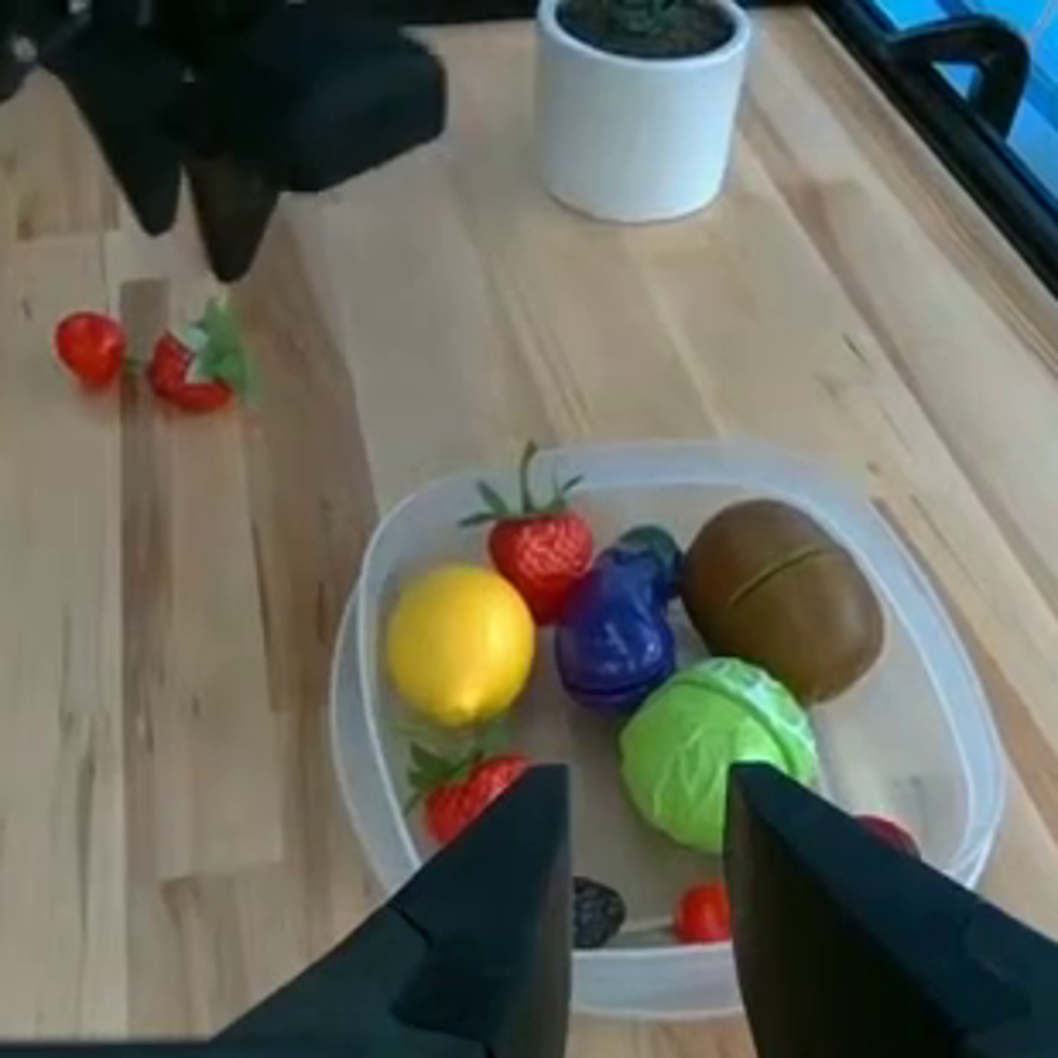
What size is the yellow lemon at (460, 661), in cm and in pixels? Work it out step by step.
True span ≈ 4.6 cm
Edge pixels: (460, 566), (460, 724)
Span in pixels = 724 − 566 = 158 px
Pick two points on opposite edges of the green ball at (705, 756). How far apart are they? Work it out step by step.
True span ≈ 5.2 cm
Edge pixels: (635, 806), (791, 695)
Span in pixels = √((791 − 635)² + (806 − 695)²) = 191 px
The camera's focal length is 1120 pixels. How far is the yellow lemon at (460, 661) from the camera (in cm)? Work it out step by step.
Depth = focal length × true span / span in pixels = 1120 × 4.6 / 158 = 32.6 cm
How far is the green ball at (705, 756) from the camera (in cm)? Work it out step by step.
Depth = focal length × true span / span in pixels = 1120 × 5.2 / 191 = 30.5 cm
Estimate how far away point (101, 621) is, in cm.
35.8
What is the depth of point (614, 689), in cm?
31.9
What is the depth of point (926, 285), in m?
0.51
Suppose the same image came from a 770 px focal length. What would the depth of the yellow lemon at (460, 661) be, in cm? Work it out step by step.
Depth = focal length × true span / span in pixels = 770 × 4.6 / 158 = 22.4 cm
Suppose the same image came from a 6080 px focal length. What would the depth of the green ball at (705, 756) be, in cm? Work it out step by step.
Depth = focal length × true span / span in pixels = 6080 × 5.2 / 191 = 165.5 cm
